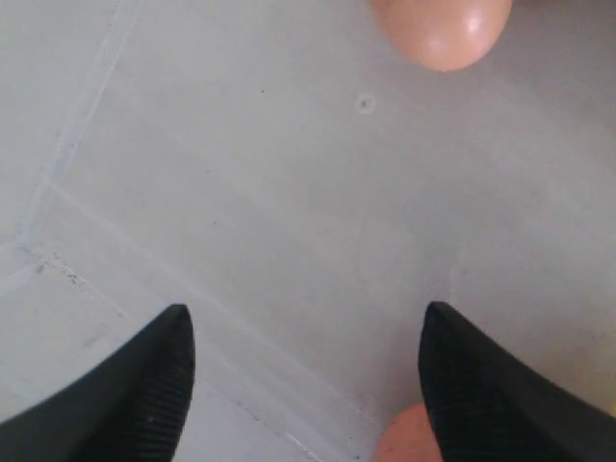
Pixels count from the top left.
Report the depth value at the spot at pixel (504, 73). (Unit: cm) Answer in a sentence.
The distance between the lens and the spot at pixel (504, 73) is 16.2 centimeters.

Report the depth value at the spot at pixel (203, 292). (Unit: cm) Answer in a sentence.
The distance between the lens and the spot at pixel (203, 292) is 21.8 centimeters.

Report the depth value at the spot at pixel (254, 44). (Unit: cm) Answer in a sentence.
The distance between the lens and the spot at pixel (254, 44) is 18.3 centimeters.

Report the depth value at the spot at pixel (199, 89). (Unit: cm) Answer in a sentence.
The distance between the lens and the spot at pixel (199, 89) is 19.4 centimeters.

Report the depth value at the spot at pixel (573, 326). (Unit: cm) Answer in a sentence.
The distance between the lens and the spot at pixel (573, 326) is 17.6 centimeters.

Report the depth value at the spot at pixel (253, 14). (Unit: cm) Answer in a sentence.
The distance between the lens and the spot at pixel (253, 14) is 18.0 centimeters.

